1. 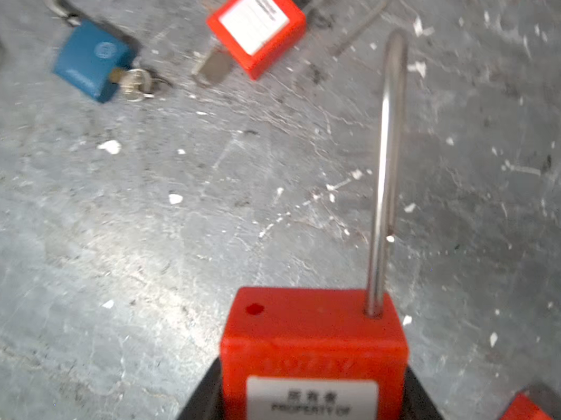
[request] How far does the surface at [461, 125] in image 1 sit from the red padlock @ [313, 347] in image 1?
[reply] 7 in
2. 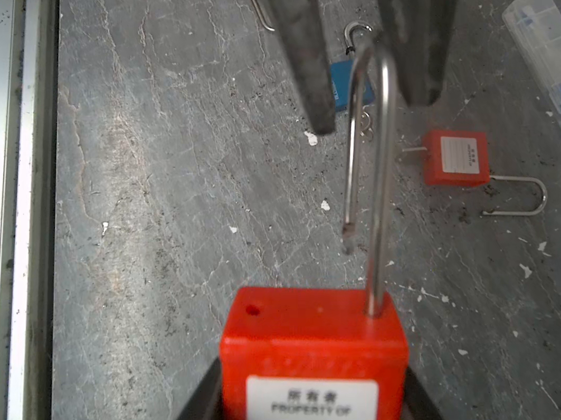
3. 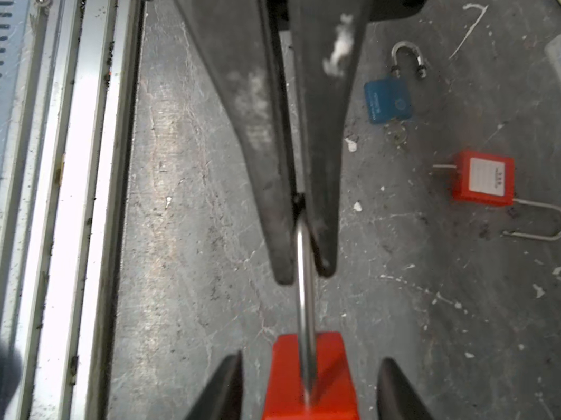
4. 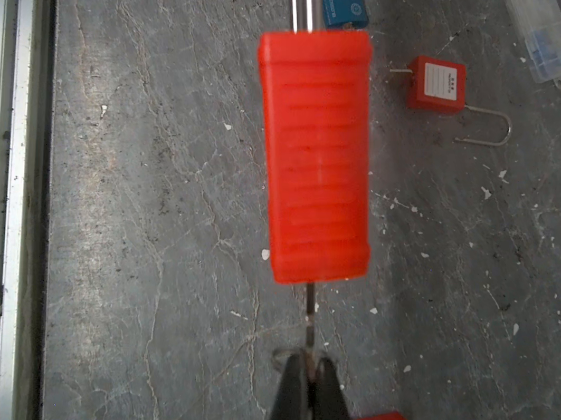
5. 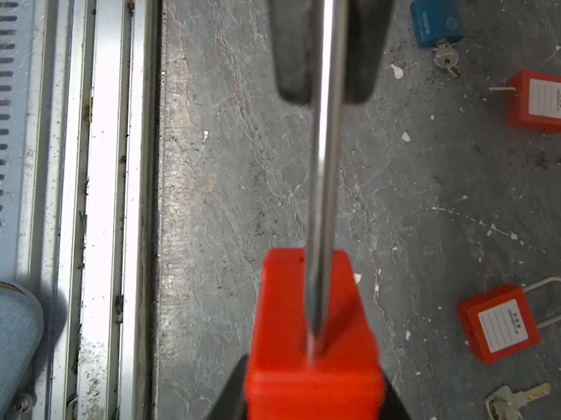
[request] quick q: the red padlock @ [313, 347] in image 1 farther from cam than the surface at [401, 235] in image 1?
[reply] nope
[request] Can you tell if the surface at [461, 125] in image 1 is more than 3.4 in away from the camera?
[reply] yep
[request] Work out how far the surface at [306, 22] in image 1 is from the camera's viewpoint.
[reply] 8 in
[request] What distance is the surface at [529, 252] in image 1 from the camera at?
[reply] 8 in
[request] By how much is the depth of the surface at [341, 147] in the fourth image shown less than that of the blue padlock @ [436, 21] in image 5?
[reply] 8 in
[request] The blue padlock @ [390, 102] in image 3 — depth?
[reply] 12 in
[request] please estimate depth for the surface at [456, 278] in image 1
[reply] 8 in
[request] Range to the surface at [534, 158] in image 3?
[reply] 12 in
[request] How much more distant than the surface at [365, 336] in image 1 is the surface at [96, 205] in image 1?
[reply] 6 in
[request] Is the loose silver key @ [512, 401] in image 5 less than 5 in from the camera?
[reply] nope
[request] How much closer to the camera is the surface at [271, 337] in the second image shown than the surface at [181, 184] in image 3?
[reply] 9 in
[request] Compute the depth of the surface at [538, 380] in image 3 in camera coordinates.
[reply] 11 in
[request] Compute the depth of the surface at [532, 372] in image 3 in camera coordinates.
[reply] 12 in
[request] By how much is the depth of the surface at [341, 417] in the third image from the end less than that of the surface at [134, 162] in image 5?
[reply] 8 in
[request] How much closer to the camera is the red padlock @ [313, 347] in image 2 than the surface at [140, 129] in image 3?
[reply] 10 in
